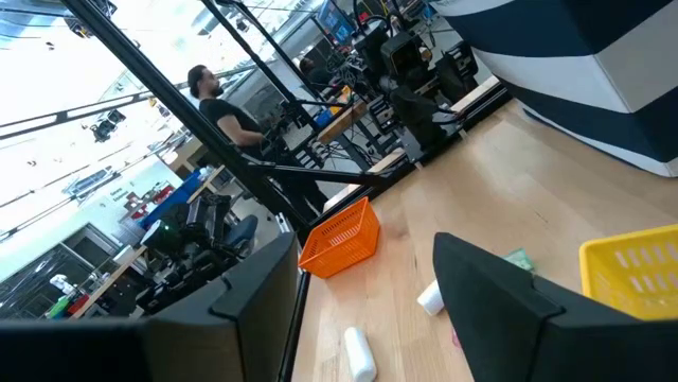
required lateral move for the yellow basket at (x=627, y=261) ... Right.
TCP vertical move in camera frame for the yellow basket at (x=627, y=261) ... Down.
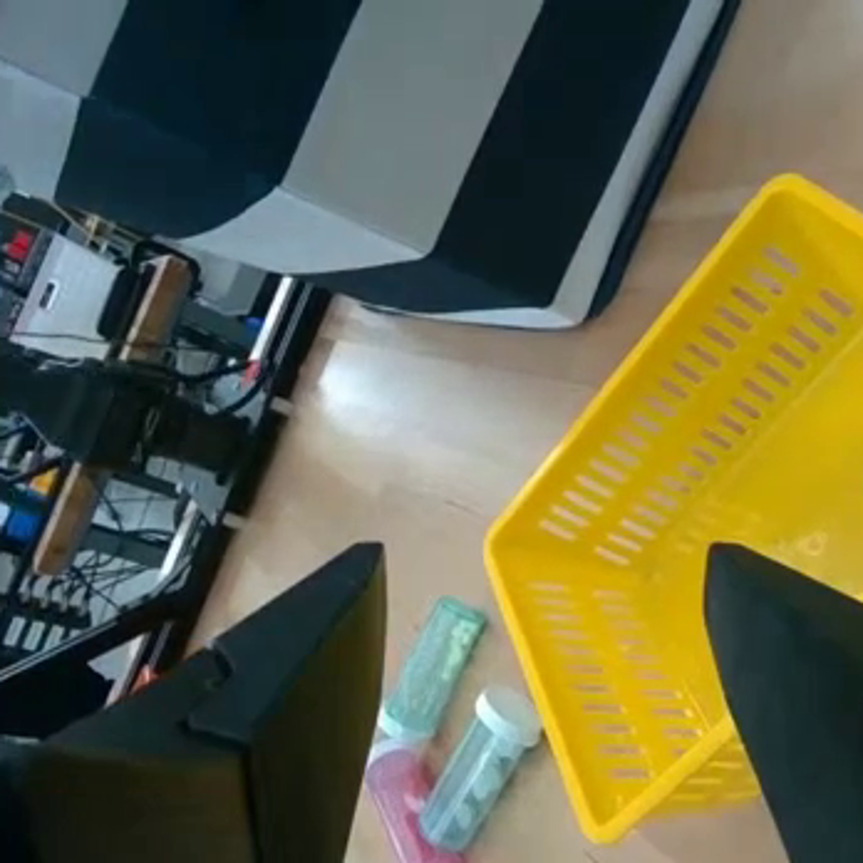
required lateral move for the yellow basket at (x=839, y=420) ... Right.
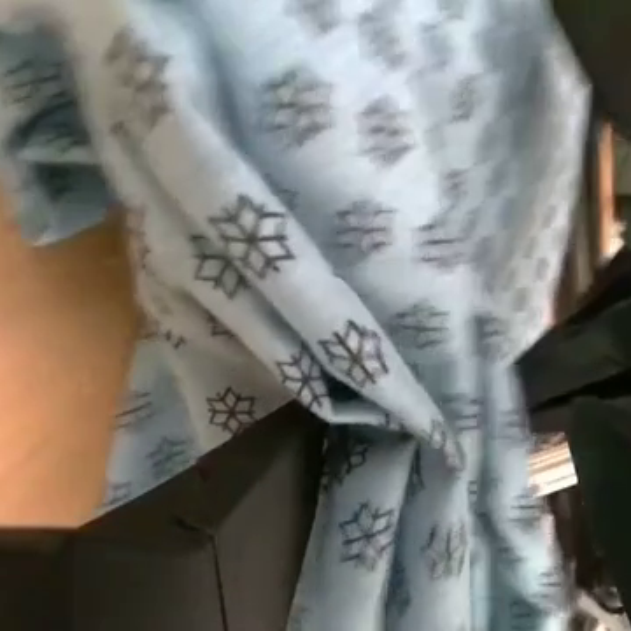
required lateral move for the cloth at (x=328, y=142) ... Left.
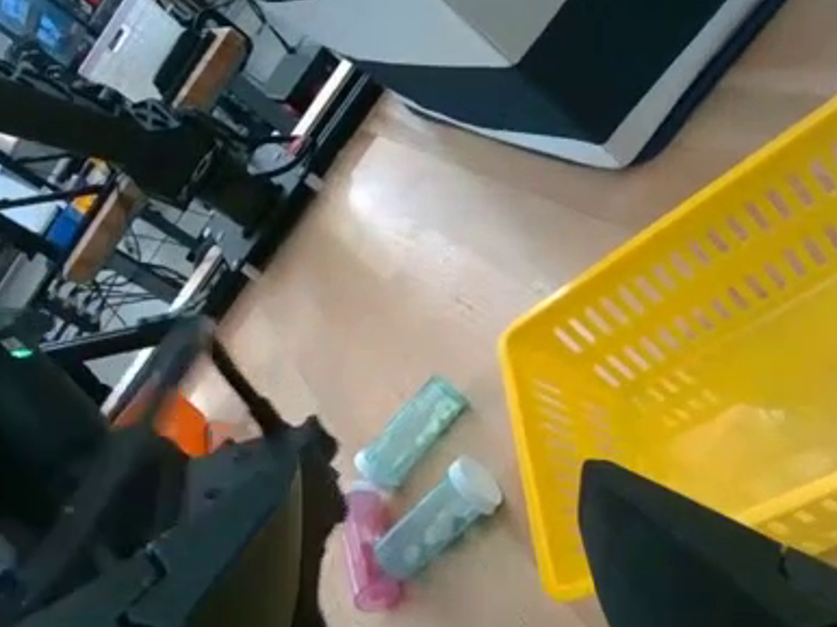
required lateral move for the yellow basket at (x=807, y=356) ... Right.
